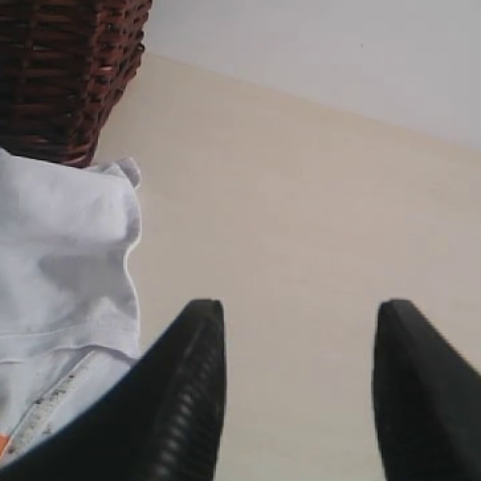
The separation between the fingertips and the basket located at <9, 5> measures 363mm.
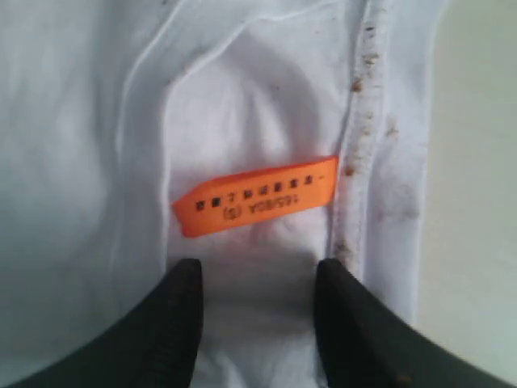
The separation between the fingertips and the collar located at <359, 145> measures 53mm.
